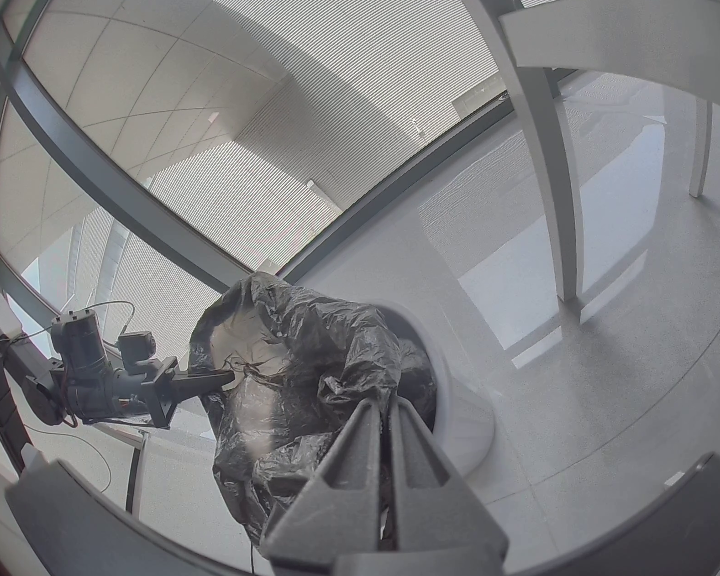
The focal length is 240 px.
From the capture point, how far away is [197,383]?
0.213 m

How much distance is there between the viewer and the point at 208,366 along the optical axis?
215 mm

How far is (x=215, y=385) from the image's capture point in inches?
8.27

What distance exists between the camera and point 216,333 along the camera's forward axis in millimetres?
222

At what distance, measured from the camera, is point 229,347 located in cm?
22.1

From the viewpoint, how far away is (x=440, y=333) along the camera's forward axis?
433mm
